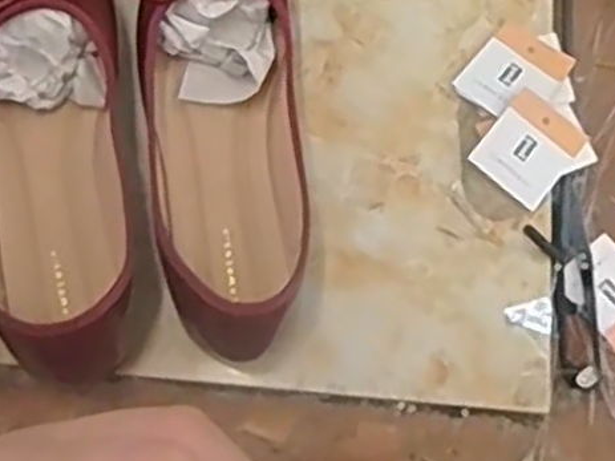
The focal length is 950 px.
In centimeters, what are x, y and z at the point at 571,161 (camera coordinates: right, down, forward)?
(13.8, -3.7, 49.7)

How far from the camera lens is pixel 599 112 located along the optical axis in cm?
51.8

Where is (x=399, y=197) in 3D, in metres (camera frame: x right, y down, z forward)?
(0.048, -0.018, 0.497)

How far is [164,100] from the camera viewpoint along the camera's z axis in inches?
19.49

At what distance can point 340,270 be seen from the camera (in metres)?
0.486

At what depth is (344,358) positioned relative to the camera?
1.564ft

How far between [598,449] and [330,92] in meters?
0.225

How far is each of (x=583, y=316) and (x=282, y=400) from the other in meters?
0.158

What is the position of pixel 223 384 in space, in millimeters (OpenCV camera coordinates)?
(-41, 75, 477)

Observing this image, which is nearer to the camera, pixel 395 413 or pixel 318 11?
pixel 395 413

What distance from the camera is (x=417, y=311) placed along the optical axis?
1.574ft

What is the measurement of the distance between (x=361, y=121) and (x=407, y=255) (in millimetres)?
77

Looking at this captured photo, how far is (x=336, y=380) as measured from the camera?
475 millimetres

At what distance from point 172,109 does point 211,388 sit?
0.144m

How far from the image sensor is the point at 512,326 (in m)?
0.478

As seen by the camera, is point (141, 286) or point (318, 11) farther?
point (318, 11)

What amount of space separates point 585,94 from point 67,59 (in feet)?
0.918

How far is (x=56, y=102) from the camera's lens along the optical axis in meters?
0.492

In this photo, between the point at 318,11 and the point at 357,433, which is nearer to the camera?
the point at 357,433

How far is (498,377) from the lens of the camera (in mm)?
474

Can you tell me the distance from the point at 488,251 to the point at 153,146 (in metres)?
0.180
